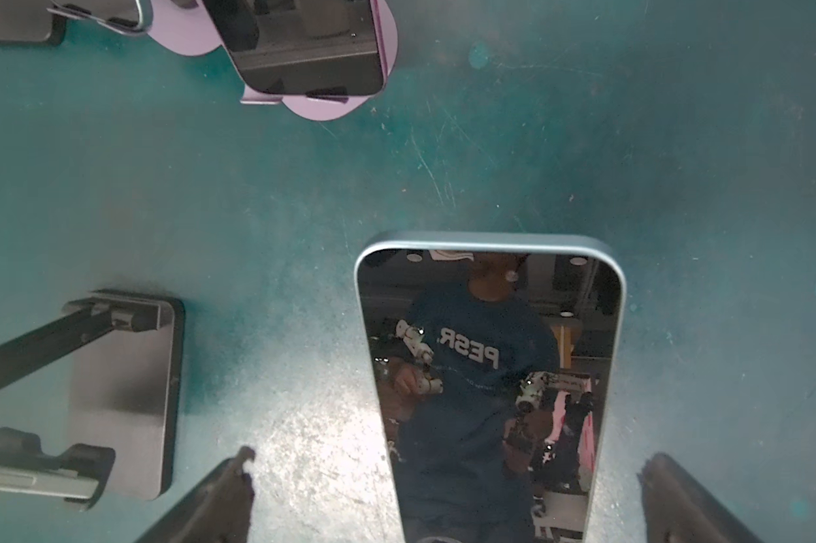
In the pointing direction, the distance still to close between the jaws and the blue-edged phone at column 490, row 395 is 4 cm.
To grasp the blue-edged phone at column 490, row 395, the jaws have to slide right.
